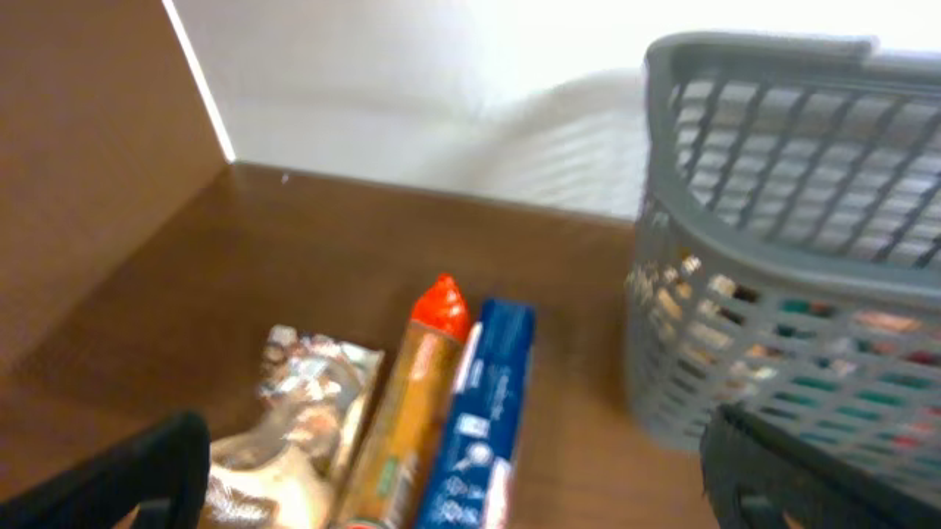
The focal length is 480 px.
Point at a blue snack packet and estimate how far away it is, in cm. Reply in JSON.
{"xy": [465, 501], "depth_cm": 33.5}
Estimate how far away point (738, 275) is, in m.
0.239
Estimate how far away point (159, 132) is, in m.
0.637
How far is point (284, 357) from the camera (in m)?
0.465
